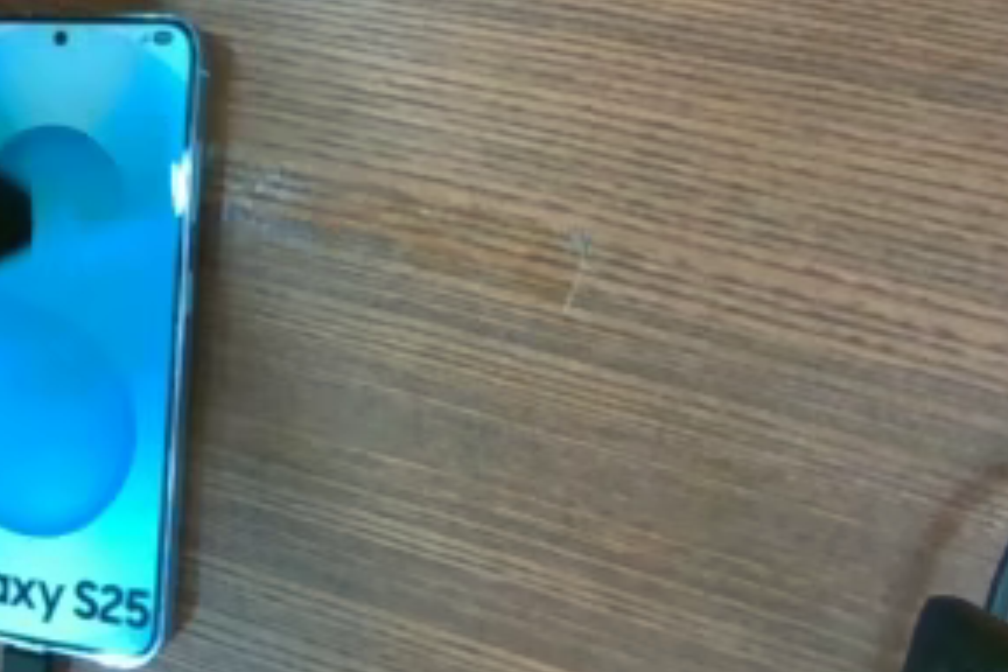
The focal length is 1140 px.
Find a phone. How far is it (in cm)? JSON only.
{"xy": [54, 337], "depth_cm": 25.8}
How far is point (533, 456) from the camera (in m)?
0.241
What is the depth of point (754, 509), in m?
0.230
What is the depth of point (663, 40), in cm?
23.6
